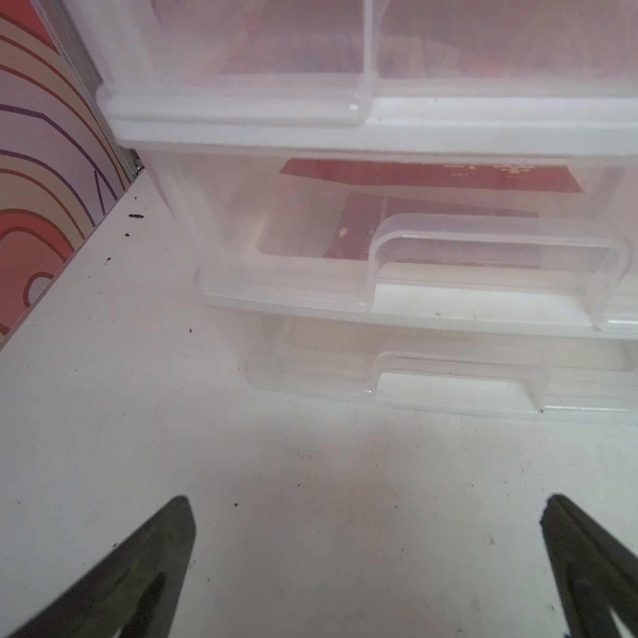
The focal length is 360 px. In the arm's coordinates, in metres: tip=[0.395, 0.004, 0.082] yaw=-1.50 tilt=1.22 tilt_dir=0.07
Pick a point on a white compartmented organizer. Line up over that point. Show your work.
White compartmented organizer: at (530, 252)
Spot straight below the gripper: (371, 570)
Gap right in the image ≈ 0.058 m
Gap up in the image ≈ 0.072 m
Image right, in the arm's axes = (cos(yaw), sin(yaw)) = (cos(-1.50), sin(-1.50)) = (0.071, -0.997)
Image up, in the arm's axes = (-sin(yaw), cos(yaw)) = (0.997, 0.071)
Move = gap right × image right + gap up × image up = 0.058 × (0.071, -0.997) + 0.072 × (0.997, 0.071) = (0.076, -0.053) m
New position = tip + move = (0.395, 0.004) + (0.076, -0.053) = (0.471, -0.049) m
Length of the move = √(0.076² + (-0.053)²) = 0.093 m
Lined up before moving (within 0.02 m)? 0.093 ≥ 0.02, so no
